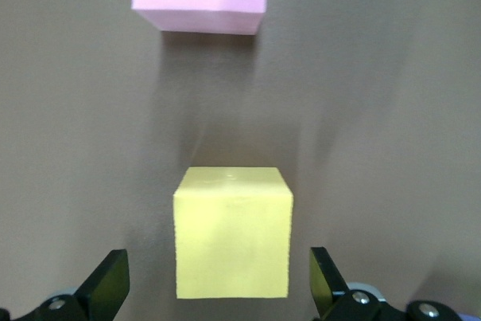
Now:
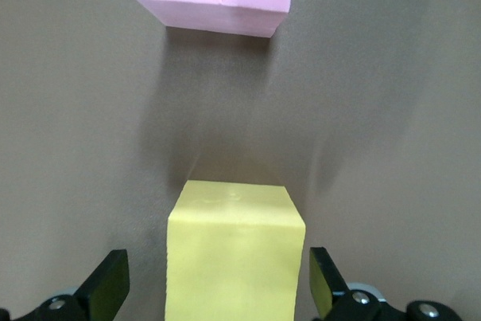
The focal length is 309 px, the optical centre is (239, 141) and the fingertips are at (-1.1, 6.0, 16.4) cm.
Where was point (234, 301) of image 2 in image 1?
[236, 264]
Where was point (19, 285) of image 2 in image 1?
[42, 275]
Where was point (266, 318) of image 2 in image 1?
[264, 279]
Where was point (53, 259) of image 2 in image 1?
[73, 247]
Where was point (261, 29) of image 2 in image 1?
[245, 27]
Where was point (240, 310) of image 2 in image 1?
[241, 272]
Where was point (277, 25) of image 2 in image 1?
[258, 23]
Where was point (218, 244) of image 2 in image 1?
[217, 215]
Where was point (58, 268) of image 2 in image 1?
[78, 256]
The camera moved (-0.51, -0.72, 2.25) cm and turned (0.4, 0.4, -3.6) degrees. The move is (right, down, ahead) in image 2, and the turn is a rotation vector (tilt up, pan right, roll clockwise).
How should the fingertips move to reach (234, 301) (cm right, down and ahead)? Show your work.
Match in image 1: (236, 264)
Lens distortion: small
With the camera's turn undone = (236, 264) rotated by (-0.4, -0.4, 3.6) degrees = (226, 266)
Disparity in y = 266 − 301 = -35 px
Pixels from centre = 266 − 141 = 125 px
Depth = (focal length × move down − pixels from centre × move ahead) ÷ disparity = (309 × (-0.72) − 125 × 2.25) ÷ (-35) = (-222.48 − 281.25) ÷ (-35) = -503.73 ÷ (-35) = 14.4 cm
Right of the camera = (x − centre x) × depth ÷ focal length = (234 − 239) × 14.4 ÷ 309 = -0.2 cm
Down from the camera = (y − centre y) × depth ÷ focal length = (301 − 141) × 14.4 ÷ 309 = 7.5 cm
Offset = (right, down, depth) − fingertips = (-0.2, 7.5, 14.4) − (-1.1, 6.0, 16.4) = (0.9, 1.5, -2.0) cm
Between the fingers? maybe
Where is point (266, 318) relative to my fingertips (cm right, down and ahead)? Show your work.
Match in image 1: (264, 279)
Lens distortion: small
With the camera's turn undone = (264, 279) rotated by (-0.4, -0.4, 3.6) degrees = (253, 283)
Disparity in y = 283 − 318 = -35 px
Pixels from centre = 283 − 141 = 142 px
Depth = (focal length × move down − pixels from centre × move ahead) ÷ disparity = (309 × (-0.72) − 142 × 2.25) ÷ (-35) = (-222.48 − 319.5) ÷ (-35) = -541.98 ÷ (-35) = 15.5 cm
Right of the camera = (x − centre x) × depth ÷ focal length = (266 − 239) × 15.5 ÷ 309 = 1.4 cm
Down from the camera = (y − centre y) × depth ÷ focal length = (318 − 141) × 15.5 ÷ 309 = 8.9 cm
Offset = (right, down, depth) − fingertips = (1.4, 8.9, 15.5) − (-1.1, 6.0, 16.4) = (2.5, 2.9, -0.9) cm
Between the fingers? no
